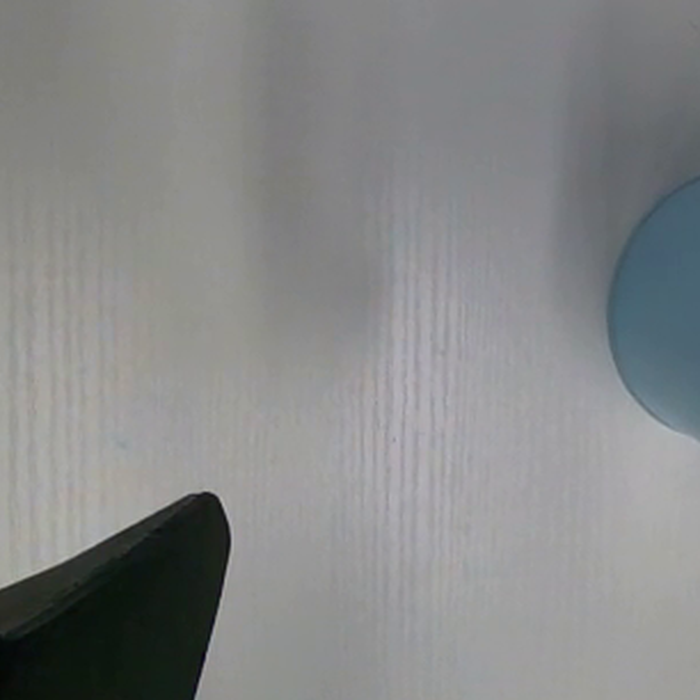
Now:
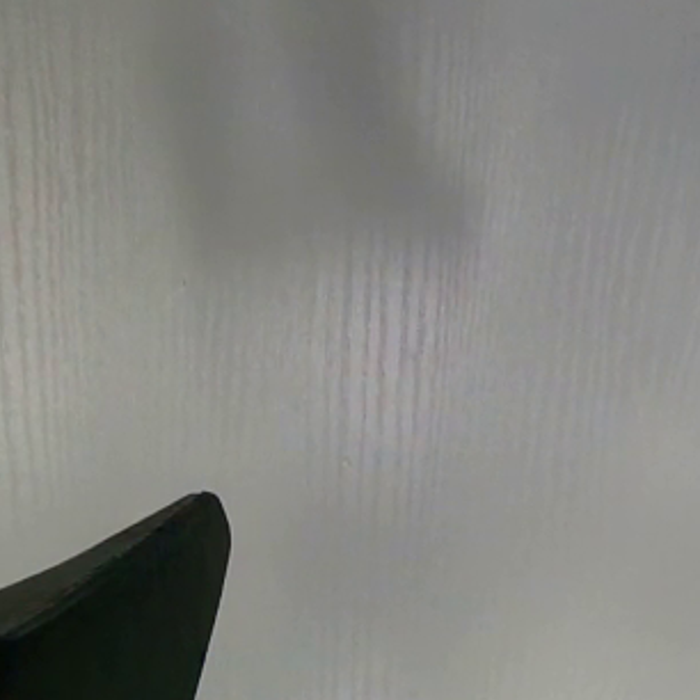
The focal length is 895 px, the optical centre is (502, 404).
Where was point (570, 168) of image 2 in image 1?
[550, 201]
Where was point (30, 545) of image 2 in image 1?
[144, 502]
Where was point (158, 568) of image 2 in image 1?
on the gripper
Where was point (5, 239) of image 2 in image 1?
[142, 256]
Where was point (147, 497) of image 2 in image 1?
[234, 463]
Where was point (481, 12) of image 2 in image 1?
[478, 90]
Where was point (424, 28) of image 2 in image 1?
[438, 102]
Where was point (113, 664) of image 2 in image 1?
on the gripper
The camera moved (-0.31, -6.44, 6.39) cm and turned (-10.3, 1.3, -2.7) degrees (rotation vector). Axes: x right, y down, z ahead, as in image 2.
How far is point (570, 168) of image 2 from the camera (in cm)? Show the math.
Match in image 1: (550, 201)
Lens distortion: small
Without the rotation = (550, 201) rotated by (10.3, -1.3, 2.7) degrees = (546, 25)
Parallax in y = 25 − 168 = -143 px
Pixels from centre = 25 − 404 = -379 px
Depth = (focal length × move down − pixels from centre × move ahead) / parallax = (895 × (-6.44) − (-379) × 6.39) / (-143) = (-5763.8 − (-2421.81)) / (-143) = -3341.99 / (-143) = 23.4 cm
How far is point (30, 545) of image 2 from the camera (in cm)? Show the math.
Match in image 1: (144, 502)
Lens distortion: small
Without the rotation = (144, 502) rotated by (10.3, -1.3, 2.7) degrees = (120, 323)
Parallax in y = 323 − 545 = -222 px
Pixels from centre = 323 − 404 = -81 px
Depth = (focal length × move down − pixels from centre × move ahead) / parallax = (895 × (-6.44) − (-81) × 6.39) / (-222) = (-5763.8 − (-517.59)) / (-222) = -5246.21 / (-222) = 23.6 cm
